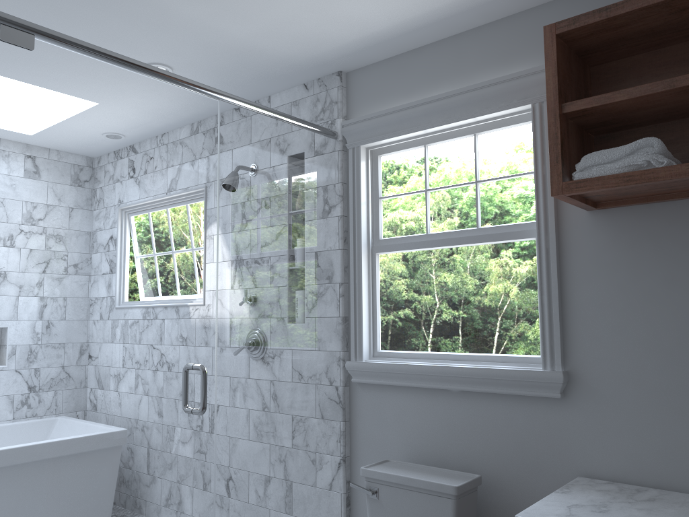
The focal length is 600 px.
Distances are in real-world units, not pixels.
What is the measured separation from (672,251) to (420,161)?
1438 cm

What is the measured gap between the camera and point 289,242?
6.12 m

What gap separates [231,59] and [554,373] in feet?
6.51

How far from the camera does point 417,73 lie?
270 centimetres

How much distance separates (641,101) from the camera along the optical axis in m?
1.81

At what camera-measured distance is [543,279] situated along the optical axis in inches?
88.1

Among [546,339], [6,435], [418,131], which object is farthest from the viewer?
[6,435]

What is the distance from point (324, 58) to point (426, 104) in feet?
1.87

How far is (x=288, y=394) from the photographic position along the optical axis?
17.1ft

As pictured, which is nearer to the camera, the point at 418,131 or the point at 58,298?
the point at 418,131

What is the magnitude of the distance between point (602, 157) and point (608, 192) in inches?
6.3

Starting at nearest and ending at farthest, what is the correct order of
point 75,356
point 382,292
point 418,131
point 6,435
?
point 418,131 < point 6,435 < point 75,356 < point 382,292

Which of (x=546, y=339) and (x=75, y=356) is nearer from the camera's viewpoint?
(x=546, y=339)

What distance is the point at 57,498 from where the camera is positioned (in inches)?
171

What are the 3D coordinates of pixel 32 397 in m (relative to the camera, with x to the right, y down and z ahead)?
(-2.72, 1.21, 5.20)

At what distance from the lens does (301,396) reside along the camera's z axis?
5.26m

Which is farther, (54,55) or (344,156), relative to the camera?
(54,55)

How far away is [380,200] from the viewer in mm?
2879

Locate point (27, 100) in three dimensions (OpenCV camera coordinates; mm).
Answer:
(-3377, -1680, 6352)

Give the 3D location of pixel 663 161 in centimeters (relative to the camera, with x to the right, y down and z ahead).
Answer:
(91, -28, 171)

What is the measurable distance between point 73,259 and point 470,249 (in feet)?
35.0

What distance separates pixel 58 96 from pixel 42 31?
5001 mm

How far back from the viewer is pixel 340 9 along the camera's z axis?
2369 millimetres
